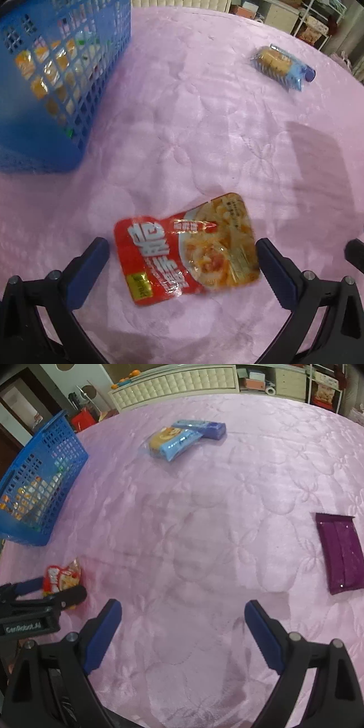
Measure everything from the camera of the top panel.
| depth gap the spot at pixel (x=139, y=151) vs the spot at pixel (x=171, y=302) | 32 millimeters |
| estimated 3D distance, the spot at pixel (x=105, y=131) to the pink bedspread at pixel (x=206, y=126) | 97 millimeters |
| spatial distance the spot at pixel (x=199, y=136) to the spot at pixel (x=139, y=151) | 55 millimeters |
| farther from viewpoint the spot at pixel (x=199, y=136) vs the spot at pixel (x=207, y=275) | The spot at pixel (x=199, y=136) |
| farther from camera (the spot at pixel (x=71, y=172) vs the pink bedspread at pixel (x=206, y=126)) | The pink bedspread at pixel (x=206, y=126) |
| closest to lens, the spot at pixel (x=217, y=322) or the spot at pixel (x=105, y=131) | The spot at pixel (x=217, y=322) |
| range the spot at pixel (x=217, y=322) to the spot at pixel (x=171, y=302) | 45 millimeters |
